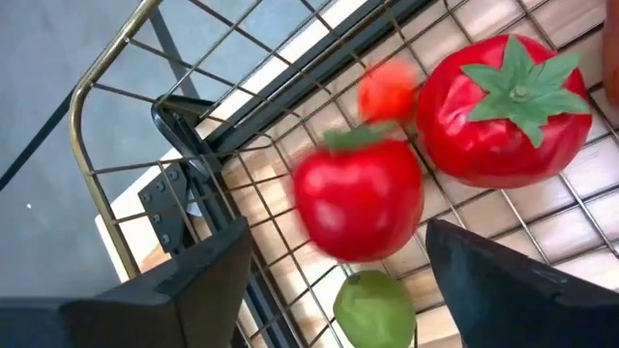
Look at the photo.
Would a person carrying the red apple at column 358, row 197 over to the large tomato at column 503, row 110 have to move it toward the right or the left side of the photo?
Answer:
Right
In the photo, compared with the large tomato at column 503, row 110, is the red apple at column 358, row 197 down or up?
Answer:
Down
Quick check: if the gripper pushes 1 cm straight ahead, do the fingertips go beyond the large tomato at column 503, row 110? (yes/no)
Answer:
No
